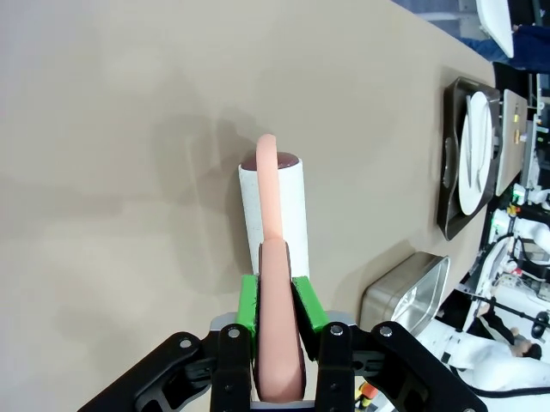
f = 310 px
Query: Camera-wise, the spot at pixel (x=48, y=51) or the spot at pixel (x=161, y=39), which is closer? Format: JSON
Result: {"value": "spot at pixel (x=48, y=51)"}
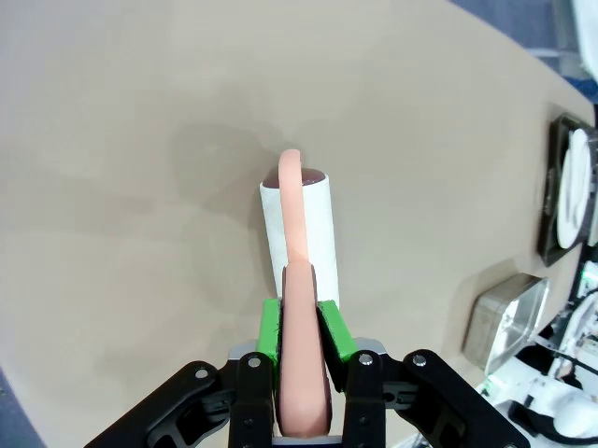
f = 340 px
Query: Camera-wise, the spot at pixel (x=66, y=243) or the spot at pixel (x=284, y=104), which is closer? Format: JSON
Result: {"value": "spot at pixel (x=66, y=243)"}
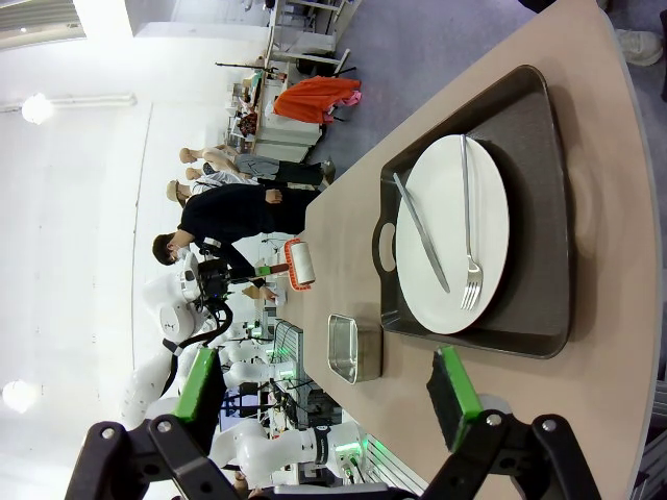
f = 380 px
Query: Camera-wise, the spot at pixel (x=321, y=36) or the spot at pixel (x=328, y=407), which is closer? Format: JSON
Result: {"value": "spot at pixel (x=328, y=407)"}
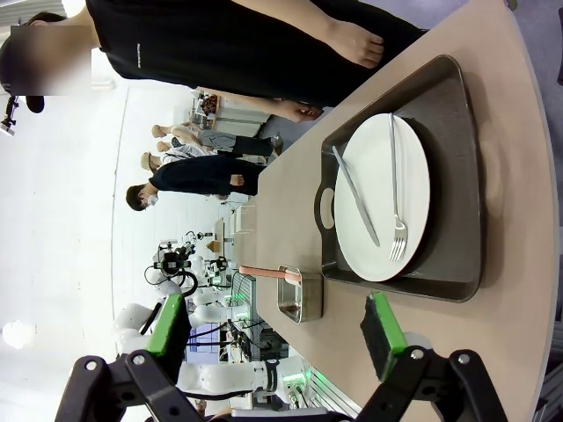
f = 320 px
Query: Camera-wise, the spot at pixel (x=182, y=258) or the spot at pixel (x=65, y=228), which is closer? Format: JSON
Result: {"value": "spot at pixel (x=182, y=258)"}
